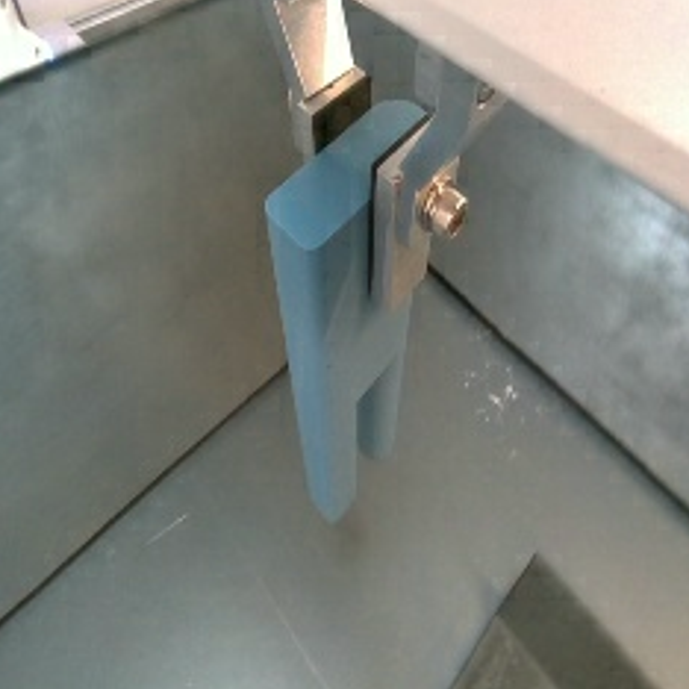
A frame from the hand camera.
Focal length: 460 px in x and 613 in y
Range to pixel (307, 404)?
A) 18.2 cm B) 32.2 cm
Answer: A
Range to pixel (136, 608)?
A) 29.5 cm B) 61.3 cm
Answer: A
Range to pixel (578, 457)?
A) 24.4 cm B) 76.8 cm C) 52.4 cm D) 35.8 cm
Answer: D
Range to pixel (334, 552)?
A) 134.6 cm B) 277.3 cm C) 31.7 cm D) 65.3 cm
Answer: C
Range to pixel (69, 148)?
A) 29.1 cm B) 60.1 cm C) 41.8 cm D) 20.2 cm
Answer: A
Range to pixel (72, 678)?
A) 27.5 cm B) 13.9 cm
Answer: A
